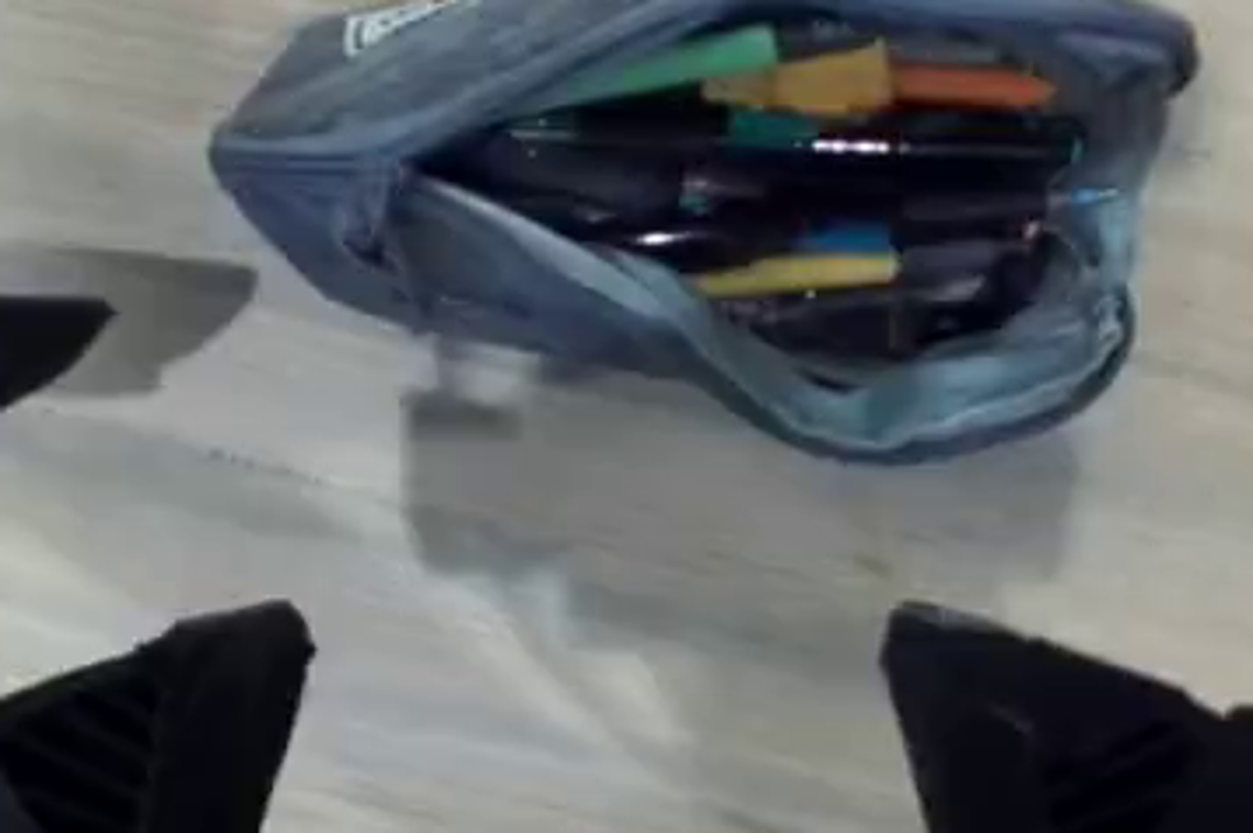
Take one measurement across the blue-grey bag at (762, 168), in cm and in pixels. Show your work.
True size: about 22.3 cm
Edge pixels: (281, 55), (1140, 258)
Apparent size = sqrt((1140 - 281)^2 + (258 - 55)^2) = 883 px
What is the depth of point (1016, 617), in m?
0.388
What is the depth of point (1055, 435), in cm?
37.2
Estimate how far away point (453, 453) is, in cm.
38.7
